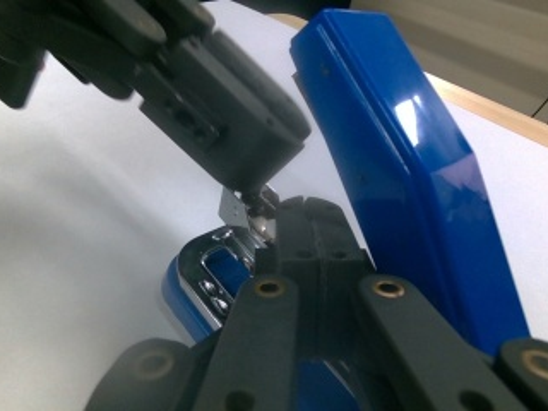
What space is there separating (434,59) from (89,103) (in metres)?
1.344

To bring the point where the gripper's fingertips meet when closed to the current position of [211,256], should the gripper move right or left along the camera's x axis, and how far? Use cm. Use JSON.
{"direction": "left", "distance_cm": 3.0}

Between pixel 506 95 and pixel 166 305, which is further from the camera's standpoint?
pixel 506 95

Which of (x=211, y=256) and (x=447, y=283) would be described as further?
(x=211, y=256)

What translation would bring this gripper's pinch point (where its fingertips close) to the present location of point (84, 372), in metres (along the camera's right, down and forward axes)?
(-0.067, 0.046, 0.003)

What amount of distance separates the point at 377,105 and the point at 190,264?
8.6cm

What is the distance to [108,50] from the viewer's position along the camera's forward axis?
88mm

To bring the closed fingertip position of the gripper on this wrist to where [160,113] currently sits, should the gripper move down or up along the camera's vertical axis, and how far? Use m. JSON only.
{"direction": "up", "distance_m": 0.031}

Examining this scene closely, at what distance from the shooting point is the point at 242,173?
0.345ft

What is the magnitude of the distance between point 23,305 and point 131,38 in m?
0.102

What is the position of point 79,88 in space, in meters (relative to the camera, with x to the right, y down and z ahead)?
(-0.133, -0.080, 0.252)

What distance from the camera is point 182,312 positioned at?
0.126m

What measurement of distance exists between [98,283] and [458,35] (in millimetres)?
1407

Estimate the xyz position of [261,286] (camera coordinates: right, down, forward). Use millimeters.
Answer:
(-2, 15, 68)

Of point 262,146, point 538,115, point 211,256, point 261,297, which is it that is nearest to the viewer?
point 261,297

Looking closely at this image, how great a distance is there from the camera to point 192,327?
123 millimetres

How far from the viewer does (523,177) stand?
228mm

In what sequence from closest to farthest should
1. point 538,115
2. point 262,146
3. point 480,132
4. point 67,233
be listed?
point 262,146
point 67,233
point 480,132
point 538,115

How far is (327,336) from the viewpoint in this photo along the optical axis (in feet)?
0.244

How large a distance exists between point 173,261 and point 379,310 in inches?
3.70

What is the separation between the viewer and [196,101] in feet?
0.321

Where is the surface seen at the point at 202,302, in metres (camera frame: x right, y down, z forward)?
(-0.023, 0.031, 0.120)

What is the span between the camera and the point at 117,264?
0.147m

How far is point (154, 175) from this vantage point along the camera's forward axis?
7.53 inches

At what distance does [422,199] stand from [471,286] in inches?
0.73

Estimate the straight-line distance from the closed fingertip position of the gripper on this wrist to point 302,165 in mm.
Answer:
105

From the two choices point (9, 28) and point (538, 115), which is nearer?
point (9, 28)
